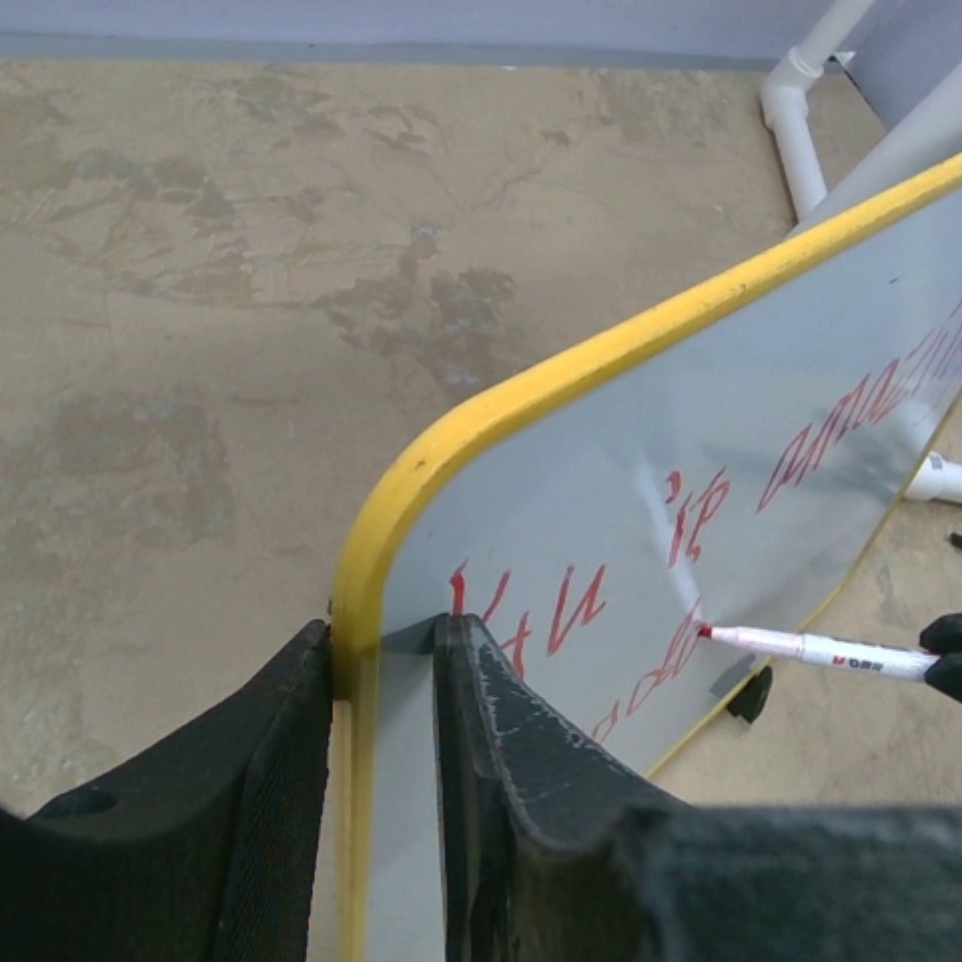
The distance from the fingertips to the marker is 0.190m.
